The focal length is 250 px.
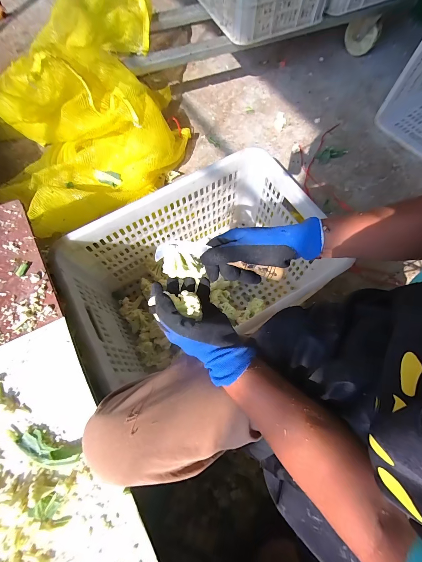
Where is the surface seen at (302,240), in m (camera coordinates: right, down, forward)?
(0.117, -0.052, 0.320)

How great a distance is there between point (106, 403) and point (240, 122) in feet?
3.611

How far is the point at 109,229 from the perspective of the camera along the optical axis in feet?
1.823

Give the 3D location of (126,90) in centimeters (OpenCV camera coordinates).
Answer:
(-24.4, -55.2, 72.1)

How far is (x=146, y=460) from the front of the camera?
0.256 metres

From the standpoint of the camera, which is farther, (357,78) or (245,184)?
(357,78)

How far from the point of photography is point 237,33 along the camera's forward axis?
80.6cm

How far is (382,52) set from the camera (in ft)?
3.463

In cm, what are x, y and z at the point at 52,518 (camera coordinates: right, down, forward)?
(-18.7, 28.0, 29.3)

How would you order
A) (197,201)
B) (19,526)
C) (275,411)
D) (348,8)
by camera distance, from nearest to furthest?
(275,411)
(19,526)
(197,201)
(348,8)

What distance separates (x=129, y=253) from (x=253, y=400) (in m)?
0.522

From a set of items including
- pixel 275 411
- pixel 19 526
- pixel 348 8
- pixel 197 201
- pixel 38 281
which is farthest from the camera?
pixel 348 8

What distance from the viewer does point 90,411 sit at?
338 millimetres

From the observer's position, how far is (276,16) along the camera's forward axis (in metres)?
0.781

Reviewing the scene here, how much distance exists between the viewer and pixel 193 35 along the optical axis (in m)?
1.185

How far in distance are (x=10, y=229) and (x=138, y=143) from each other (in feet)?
1.538

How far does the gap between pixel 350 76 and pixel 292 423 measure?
138.8cm

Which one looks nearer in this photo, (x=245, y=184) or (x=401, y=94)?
(x=245, y=184)

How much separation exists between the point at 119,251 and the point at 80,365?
13.50 inches

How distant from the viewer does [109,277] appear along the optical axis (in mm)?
712

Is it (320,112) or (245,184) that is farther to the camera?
(320,112)

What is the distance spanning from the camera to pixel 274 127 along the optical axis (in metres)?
0.995

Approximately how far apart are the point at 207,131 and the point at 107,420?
1073 millimetres
